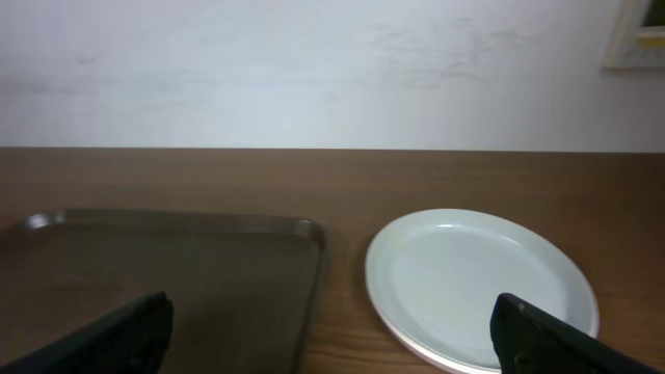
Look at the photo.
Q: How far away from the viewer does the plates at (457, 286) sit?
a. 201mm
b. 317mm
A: b
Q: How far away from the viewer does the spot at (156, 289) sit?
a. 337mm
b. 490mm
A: a
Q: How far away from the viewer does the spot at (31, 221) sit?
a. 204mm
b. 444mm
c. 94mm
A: b
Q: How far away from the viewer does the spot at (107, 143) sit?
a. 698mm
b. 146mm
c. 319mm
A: a
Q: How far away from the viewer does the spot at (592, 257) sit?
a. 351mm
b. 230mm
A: a
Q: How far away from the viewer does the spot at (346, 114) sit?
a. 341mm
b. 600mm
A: b
